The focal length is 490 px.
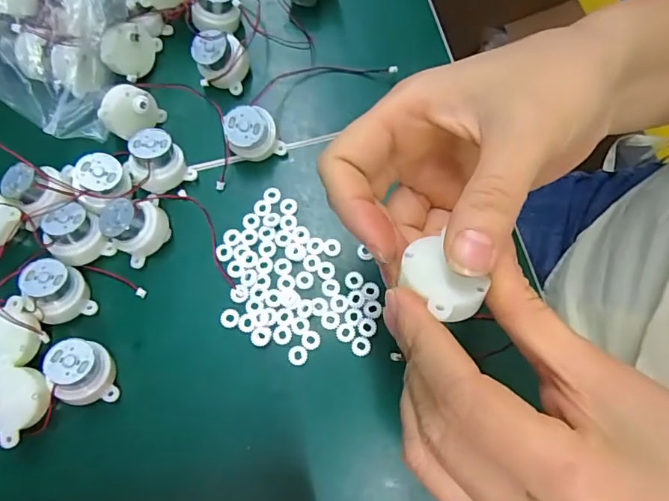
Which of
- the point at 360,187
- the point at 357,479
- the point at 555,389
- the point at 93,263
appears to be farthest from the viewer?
the point at 93,263

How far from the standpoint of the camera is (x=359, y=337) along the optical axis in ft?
0.895

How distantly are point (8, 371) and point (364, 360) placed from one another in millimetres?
185

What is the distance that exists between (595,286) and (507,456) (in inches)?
9.43

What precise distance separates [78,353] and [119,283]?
0.160 feet

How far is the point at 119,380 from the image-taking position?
0.269m

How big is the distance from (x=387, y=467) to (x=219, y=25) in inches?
11.49

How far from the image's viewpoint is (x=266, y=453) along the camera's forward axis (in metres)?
0.260

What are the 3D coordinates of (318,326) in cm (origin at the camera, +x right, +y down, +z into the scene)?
(-0.9, 4.3, 27.6)

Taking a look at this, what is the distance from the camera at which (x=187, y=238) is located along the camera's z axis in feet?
0.961

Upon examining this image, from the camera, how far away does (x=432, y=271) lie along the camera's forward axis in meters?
0.173

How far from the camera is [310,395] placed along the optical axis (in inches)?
10.53

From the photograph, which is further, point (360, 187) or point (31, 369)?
point (31, 369)

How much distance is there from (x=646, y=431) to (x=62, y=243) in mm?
284

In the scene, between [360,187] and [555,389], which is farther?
[360,187]

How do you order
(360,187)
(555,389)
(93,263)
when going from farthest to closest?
1. (93,263)
2. (360,187)
3. (555,389)

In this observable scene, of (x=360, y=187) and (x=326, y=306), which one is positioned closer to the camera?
(x=360, y=187)

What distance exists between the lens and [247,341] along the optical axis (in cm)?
27.3

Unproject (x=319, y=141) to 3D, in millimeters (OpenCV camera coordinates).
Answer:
(-9, -70, 312)

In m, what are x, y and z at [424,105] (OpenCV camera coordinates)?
(0.035, -0.056, 0.186)

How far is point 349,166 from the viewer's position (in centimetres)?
18.6

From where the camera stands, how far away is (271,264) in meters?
0.287

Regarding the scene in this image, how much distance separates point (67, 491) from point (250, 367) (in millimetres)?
111
